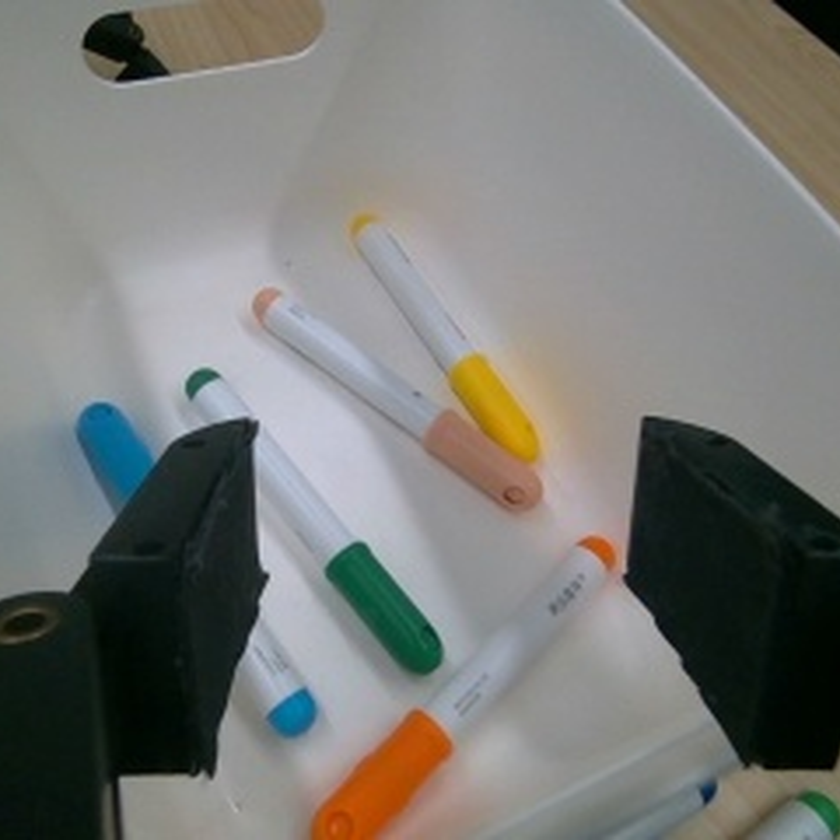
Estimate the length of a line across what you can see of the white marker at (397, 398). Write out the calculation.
Physical size: about 13.2 cm
Edge pixels: (258, 294), (535, 502)
Apparent size = sqrt((535 - 258)^2 + (502 - 294)^2) = 346 px
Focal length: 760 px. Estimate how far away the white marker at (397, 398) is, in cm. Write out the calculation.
Distance = focal length * physical size / apparent size = 760 * 13.2 / 346 = 29.0 cm
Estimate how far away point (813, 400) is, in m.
0.180
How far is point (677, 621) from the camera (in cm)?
9.0
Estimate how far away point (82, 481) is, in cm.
25.5
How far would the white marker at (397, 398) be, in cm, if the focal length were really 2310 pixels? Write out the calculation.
Distance = focal length * physical size / apparent size = 2310 * 13.2 / 346 = 88.1 cm
